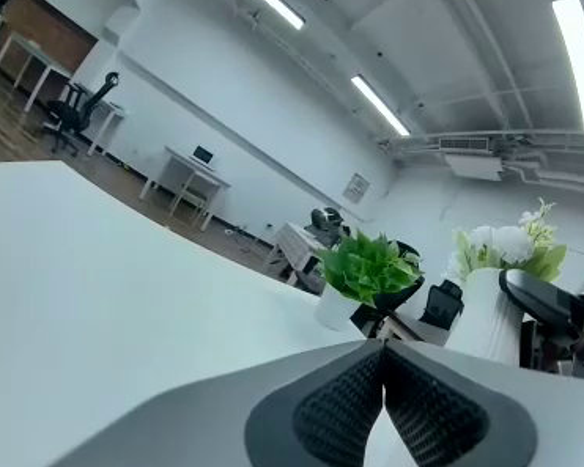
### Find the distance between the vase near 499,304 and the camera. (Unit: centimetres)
Its depth is about 16.3cm.

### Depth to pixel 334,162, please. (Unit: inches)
184.6in or so.

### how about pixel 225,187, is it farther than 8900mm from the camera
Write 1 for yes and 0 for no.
0

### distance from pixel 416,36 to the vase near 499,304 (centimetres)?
Best guess: 349.9cm.

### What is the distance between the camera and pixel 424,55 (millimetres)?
2341mm or so.

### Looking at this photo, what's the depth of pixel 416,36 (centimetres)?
I'd say 216.6cm.

